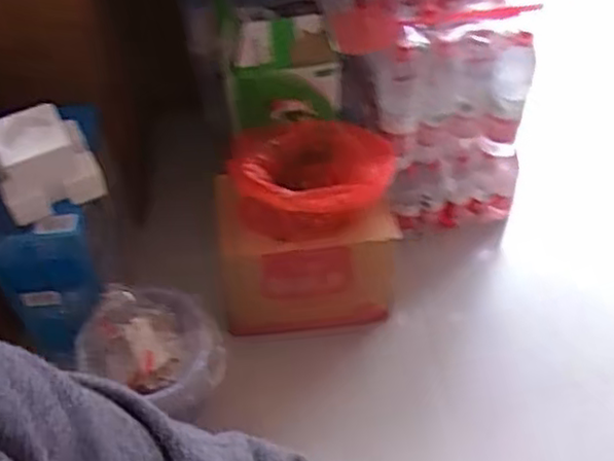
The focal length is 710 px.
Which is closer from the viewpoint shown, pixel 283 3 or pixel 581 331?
pixel 283 3

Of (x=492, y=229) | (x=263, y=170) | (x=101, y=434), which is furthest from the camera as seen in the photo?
(x=492, y=229)

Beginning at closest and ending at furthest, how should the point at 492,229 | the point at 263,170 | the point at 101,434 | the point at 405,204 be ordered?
1. the point at 101,434
2. the point at 263,170
3. the point at 405,204
4. the point at 492,229

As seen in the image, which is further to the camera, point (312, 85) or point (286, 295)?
point (286, 295)

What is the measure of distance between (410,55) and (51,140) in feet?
2.369

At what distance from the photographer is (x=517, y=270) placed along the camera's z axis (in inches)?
80.27

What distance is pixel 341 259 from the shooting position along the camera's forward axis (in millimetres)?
1474

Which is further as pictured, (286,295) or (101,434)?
(286,295)

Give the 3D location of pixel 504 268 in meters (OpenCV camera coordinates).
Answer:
(0.562, 0.107, 2.055)

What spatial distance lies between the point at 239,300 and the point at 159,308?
0.281 meters

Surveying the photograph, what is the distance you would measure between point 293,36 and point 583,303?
1.135 m

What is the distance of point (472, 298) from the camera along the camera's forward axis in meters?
2.129

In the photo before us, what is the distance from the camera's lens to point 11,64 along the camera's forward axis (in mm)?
1446

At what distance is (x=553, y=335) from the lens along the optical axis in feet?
6.581

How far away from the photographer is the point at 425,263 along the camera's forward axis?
203.5 centimetres

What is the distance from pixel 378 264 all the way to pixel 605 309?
798 mm

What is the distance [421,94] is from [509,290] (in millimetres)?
779

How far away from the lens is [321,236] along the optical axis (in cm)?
143.2

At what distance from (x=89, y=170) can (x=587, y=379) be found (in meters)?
1.419

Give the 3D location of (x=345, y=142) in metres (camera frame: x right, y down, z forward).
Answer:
(0.080, -0.187, 1.513)

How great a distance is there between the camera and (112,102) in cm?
153.7

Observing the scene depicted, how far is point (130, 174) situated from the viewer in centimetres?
167.0

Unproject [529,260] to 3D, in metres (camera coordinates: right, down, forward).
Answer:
(0.620, 0.085, 2.020)
